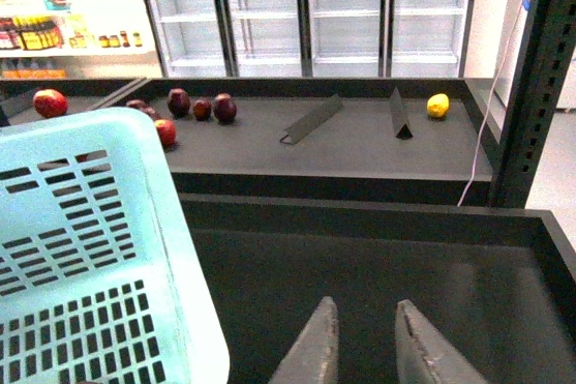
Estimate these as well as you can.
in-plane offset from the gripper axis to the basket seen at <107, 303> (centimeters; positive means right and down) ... [-24.5, 22.1]
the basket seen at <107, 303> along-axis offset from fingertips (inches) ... 9.9
